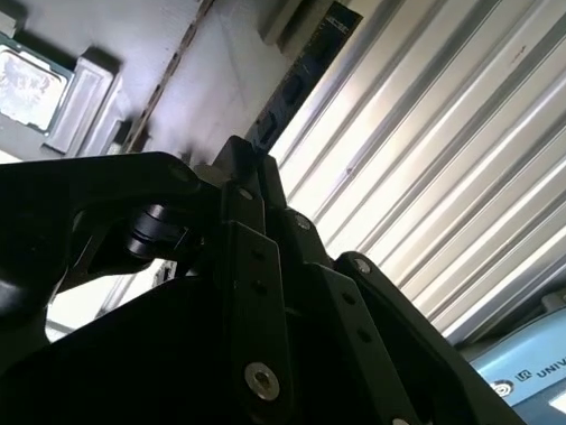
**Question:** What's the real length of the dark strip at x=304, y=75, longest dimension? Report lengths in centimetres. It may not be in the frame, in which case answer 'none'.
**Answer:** 5.1 cm.

